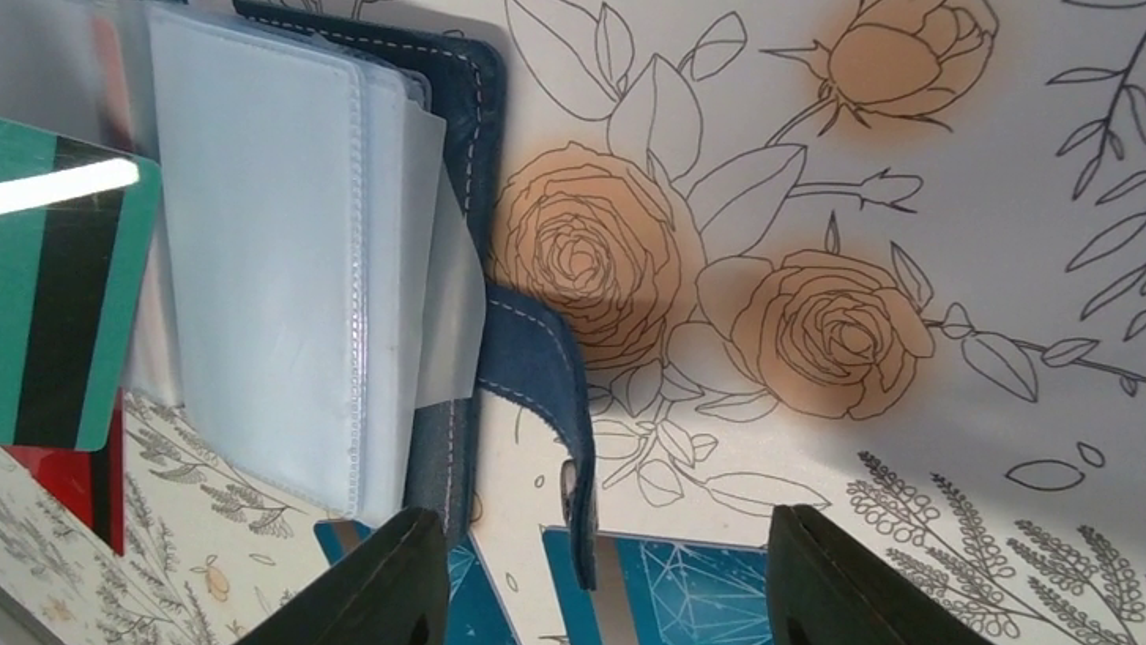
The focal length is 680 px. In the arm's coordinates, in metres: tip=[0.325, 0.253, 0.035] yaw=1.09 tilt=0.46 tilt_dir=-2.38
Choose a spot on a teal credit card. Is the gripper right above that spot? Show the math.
Teal credit card: pixel (44, 201)
Going straight down, the gripper lands at: (681, 457)
Error right in the image ≈ -0.126 m
Error up in the image ≈ 0.043 m
Image right, in the arm's axes = (cos(yaw), sin(yaw)) = (cos(1.09), sin(1.09)) = (0.462, 0.887)
Image up, in the arm's axes = (-sin(yaw), cos(yaw)) = (-0.887, 0.462)
Move = error right × image right + error up × image up = -0.126 × (0.462, 0.887) + 0.043 × (-0.887, 0.462) = (-0.096, -0.092) m
Goal = tip + move = (0.325, 0.253) + (-0.096, -0.092) = (0.229, 0.161) m
Length of the move = √((-0.096)² + (-0.092)²) = 0.133 m
Lined up (within 0.02 m)? 0.133 ≥ 0.02, so no
